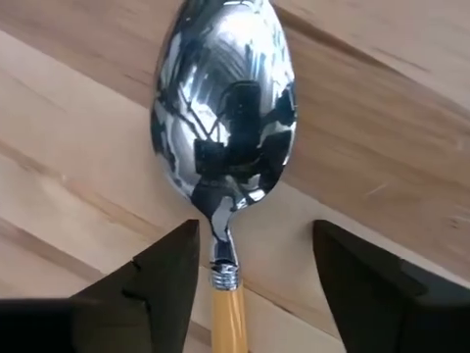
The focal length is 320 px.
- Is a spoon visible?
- yes
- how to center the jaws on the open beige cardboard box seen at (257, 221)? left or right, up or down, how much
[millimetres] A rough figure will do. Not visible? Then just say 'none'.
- none
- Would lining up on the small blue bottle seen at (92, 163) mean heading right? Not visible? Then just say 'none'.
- none
